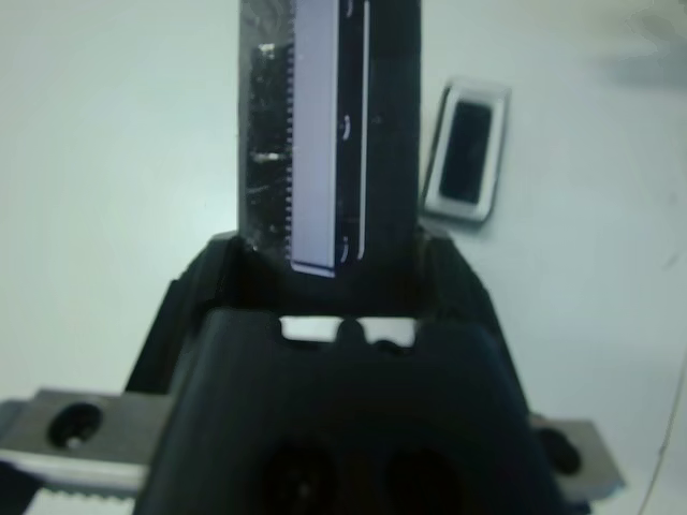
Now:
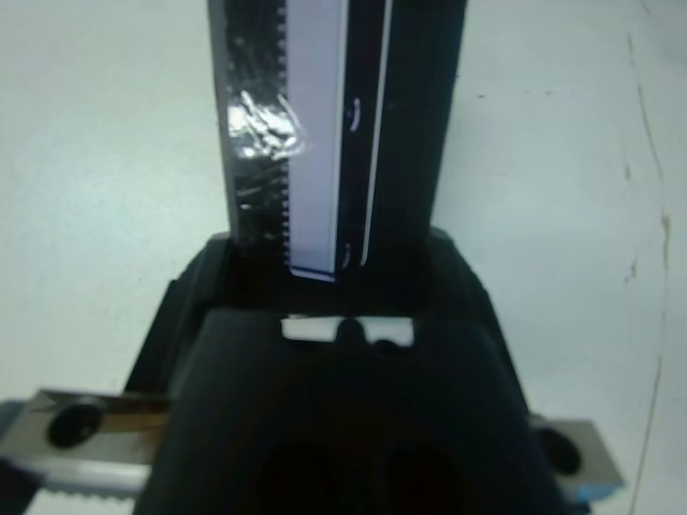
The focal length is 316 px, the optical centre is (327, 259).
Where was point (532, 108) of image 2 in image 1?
[606, 146]
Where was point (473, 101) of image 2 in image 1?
[567, 135]
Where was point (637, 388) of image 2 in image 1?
[675, 340]
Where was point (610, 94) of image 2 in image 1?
[662, 149]
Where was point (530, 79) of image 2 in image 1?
[606, 131]
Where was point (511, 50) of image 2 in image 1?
[595, 114]
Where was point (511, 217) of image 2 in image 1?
[585, 201]
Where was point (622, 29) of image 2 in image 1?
[675, 114]
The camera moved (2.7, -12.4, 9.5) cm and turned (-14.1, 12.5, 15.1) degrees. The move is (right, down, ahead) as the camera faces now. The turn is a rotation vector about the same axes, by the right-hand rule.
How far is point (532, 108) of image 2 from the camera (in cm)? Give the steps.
Same point in image 1: (606, 146)
Lens distortion: small
Without the rotation = (606, 146) rotated by (14.1, -12.5, -15.1) degrees = (485, 10)
Disparity in y = 10 - 108 = -98 px
Pixels from centre = 10 - 259 = -249 px
Depth = (focal length · move down - pixels from centre · move ahead) / disparity = (316 · (-12.4) - (-249) · 9.5) / (-98) = (-3918.4 - (-2365.5)) / (-98) = -1552.9 / (-98) = 15.8 cm
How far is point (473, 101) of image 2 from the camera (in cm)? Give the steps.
Same point in image 1: (567, 135)
Lens distortion: small
Without the rotation = (567, 135) rotated by (14.1, -12.5, -15.1) degrees = (450, 3)
Disparity in y = 3 - 101 = -98 px
Pixels from centre = 3 - 259 = -256 px
Depth = (focal length · move down - pixels from centre · move ahead) / disparity = (316 · (-12.4) - (-256) · 9.5) / (-98) = (-3918.4 - (-2432)) / (-98) = -1486.4 / (-98) = 15.2 cm
